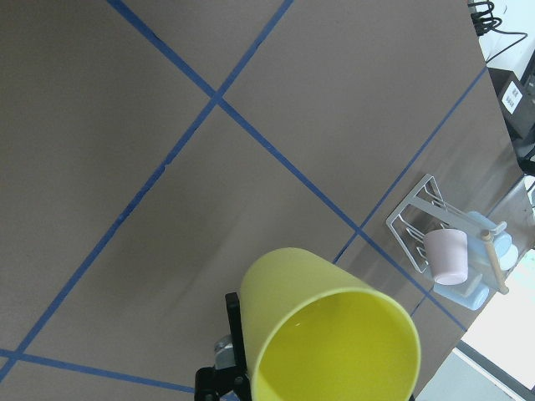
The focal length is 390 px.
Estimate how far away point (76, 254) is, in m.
0.458
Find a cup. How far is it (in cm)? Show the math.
Location: (445, 244)
Edge pixels: (445, 229), (445, 284)
Size in the image = 284 - 229 = 55 px
Physical size: about 9.7 cm
Distance from the camera = focal length * physical size / size in the image = 390 * 9.7 / 55 = 68.8 cm
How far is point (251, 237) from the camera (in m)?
0.596
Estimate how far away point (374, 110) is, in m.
0.626
